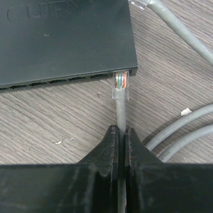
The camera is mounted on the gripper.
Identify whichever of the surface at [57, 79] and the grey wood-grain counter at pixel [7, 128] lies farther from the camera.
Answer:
the grey wood-grain counter at pixel [7, 128]
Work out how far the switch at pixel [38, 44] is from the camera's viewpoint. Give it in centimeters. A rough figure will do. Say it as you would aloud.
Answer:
fourteen centimetres
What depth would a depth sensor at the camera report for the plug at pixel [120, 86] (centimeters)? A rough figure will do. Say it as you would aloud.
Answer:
thirteen centimetres
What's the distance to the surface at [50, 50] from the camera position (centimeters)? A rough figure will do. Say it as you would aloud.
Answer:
thirteen centimetres
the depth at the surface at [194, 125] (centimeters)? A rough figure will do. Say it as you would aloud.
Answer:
fifteen centimetres
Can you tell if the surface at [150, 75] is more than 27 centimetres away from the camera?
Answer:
no
